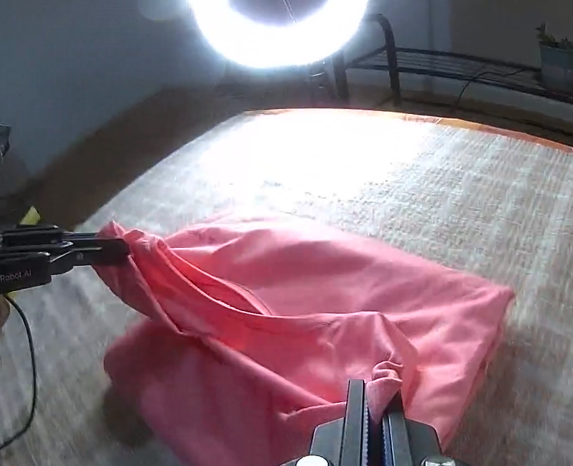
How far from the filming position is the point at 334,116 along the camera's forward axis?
1.730 feet

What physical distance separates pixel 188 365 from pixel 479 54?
1.399 meters

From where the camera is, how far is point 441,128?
0.421 m

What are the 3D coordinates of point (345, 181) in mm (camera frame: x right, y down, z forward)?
(56, -50, 365)

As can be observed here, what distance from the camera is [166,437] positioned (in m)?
0.191

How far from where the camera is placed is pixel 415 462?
70 millimetres

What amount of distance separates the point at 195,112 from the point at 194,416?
176.0 cm

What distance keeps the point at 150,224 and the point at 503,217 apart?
350 mm

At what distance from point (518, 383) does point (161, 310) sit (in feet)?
0.700

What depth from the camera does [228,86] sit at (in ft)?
6.496

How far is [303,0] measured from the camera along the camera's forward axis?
49.0 centimetres

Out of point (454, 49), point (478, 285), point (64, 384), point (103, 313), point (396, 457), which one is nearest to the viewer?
point (396, 457)

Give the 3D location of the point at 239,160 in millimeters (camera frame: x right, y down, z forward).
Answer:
(-61, -92, 478)

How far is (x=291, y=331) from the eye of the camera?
0.614 ft

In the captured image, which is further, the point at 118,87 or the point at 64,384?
the point at 118,87

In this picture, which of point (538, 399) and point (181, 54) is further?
point (181, 54)

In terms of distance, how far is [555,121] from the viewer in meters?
0.992
